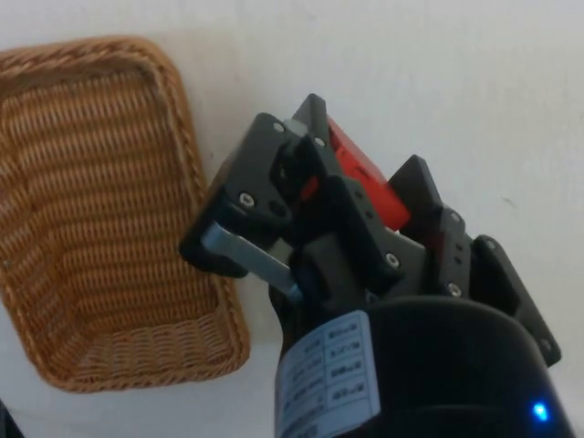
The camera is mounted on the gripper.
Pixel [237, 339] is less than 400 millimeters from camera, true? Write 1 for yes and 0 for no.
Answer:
0
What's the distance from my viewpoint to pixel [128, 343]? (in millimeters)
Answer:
About 527 millimeters.
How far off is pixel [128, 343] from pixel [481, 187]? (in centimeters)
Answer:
About 35.1 centimeters.
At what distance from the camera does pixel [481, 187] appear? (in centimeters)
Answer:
About 47.5 centimeters.
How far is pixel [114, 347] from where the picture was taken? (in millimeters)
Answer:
About 526 millimeters.
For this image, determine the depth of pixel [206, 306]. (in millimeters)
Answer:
About 520 millimeters.
